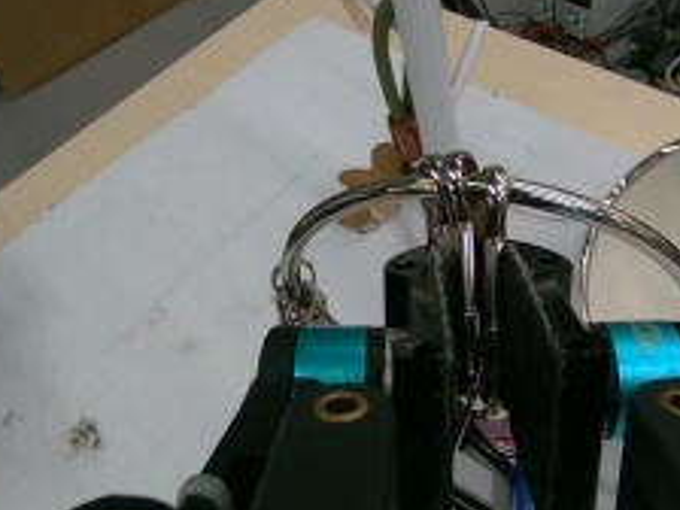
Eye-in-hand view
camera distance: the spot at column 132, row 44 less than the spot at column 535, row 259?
No
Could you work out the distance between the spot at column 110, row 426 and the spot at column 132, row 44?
Roughly 1644 millimetres
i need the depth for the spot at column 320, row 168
Roughly 453 millimetres
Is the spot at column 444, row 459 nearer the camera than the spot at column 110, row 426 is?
Yes
